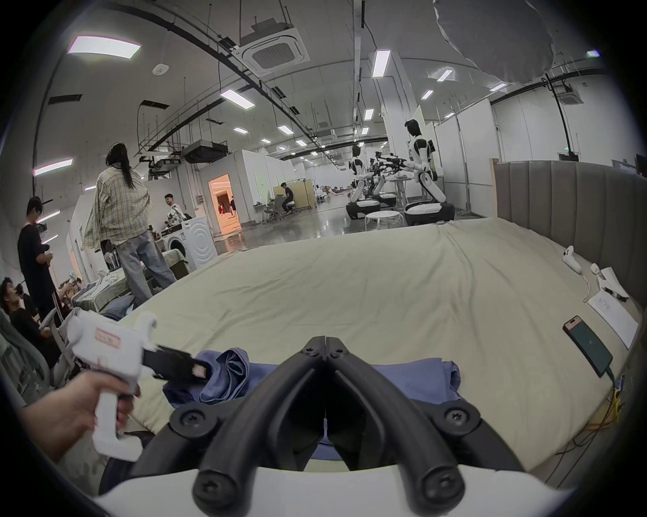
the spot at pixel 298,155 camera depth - 735.2 cm.
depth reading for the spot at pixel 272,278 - 69.7 cm.
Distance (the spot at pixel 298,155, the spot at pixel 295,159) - 22.5 cm.
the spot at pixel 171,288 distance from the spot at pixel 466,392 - 121.7 cm.
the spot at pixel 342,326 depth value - 38.5 cm.
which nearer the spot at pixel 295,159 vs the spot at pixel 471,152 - The spot at pixel 471,152.
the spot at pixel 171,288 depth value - 82.7 cm.
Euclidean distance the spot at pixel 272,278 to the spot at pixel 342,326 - 39.4 cm.
